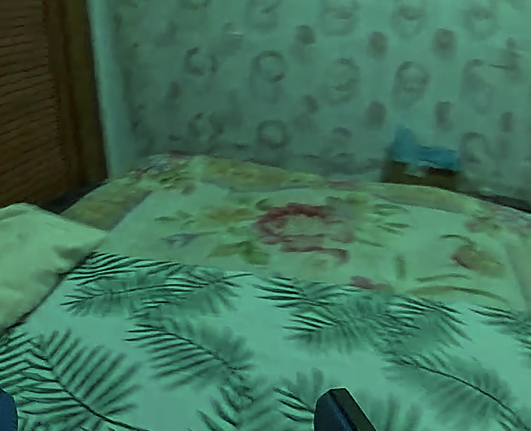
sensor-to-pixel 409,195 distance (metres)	1.37
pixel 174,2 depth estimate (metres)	2.01
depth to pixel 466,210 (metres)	1.29
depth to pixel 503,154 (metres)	1.85
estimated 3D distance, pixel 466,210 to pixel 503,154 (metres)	0.76
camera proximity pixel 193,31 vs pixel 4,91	pixel 4,91
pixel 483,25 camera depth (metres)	1.70
